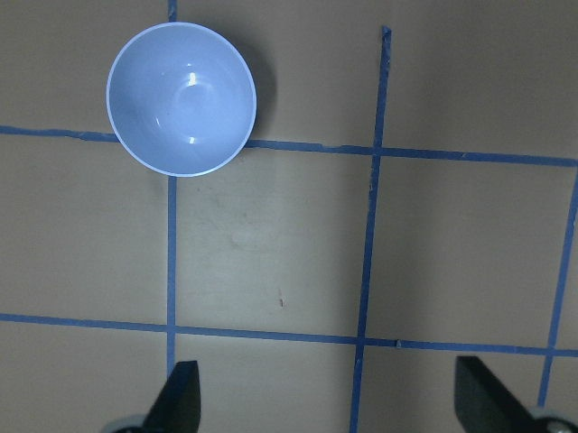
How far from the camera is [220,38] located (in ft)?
1.329

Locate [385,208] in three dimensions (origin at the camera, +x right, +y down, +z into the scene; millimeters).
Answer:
(112, -11, 503)

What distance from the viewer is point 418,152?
49.1cm

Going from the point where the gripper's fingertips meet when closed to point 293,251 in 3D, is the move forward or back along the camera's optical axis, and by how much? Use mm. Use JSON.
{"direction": "forward", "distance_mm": 353}

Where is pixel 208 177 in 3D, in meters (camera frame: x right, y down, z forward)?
(-0.099, -0.049, 0.499)

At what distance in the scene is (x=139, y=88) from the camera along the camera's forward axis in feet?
1.465

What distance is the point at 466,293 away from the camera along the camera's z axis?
0.519 m

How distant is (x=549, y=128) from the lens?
1.587 feet

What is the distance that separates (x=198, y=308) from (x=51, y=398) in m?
0.236

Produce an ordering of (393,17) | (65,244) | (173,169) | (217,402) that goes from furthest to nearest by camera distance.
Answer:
(217,402), (65,244), (393,17), (173,169)

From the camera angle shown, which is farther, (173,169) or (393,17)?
(393,17)

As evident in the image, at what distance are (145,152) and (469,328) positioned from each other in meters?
0.439

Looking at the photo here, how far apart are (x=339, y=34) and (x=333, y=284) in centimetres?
29.3

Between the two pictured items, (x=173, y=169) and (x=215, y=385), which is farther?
(x=215, y=385)

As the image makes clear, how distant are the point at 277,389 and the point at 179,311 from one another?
163 millimetres

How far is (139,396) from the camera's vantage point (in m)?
0.550

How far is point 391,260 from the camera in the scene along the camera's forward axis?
20.22 inches

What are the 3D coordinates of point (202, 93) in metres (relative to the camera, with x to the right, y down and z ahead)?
(-0.100, -0.141, 0.473)

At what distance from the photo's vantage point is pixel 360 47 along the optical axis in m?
0.472

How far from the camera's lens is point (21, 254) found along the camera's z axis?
1.701ft

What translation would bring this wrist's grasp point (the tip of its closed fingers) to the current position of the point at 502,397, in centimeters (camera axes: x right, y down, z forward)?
(4.6, -0.8, -4.4)

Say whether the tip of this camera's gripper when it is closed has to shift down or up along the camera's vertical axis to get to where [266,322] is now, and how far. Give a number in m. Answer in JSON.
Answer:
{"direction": "down", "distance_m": 0.075}

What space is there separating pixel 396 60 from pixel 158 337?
17.48 inches

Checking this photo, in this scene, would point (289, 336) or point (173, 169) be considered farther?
point (289, 336)

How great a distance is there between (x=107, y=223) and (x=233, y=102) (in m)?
0.214

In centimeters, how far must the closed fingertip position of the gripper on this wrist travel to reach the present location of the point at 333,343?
38.8

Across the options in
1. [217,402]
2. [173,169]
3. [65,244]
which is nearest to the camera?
[173,169]
